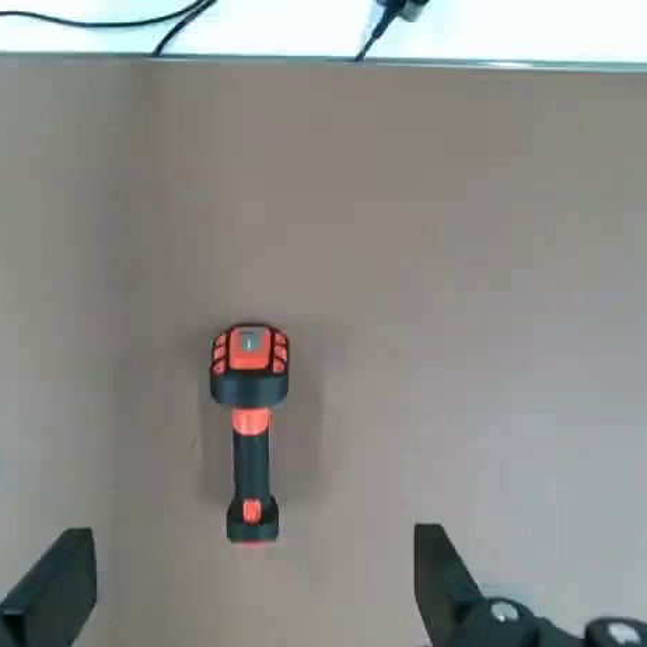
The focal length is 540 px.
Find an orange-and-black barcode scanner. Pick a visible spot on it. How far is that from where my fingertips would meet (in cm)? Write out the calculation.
Where the fingertips would meet: at (259, 528), depth ≈ 15.6 cm
Orange-and-black barcode scanner: at (251, 353), depth ≈ 47.1 cm
Forward = object depth - fingertip depth = 47.1 - 15.6 = 31.5 cm
Right of the fingertips ≈ -2.4 cm
Down from the fingertips ≈ -4.2 cm
Distance = sqrt(forward^2 + right^2 + down^2) = sqrt(31.5^2 + (-2.4)^2 + (-4.2)^2) = 31.9 cm
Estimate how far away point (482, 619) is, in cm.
9.4
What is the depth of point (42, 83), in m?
0.515
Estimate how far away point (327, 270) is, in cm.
53.1
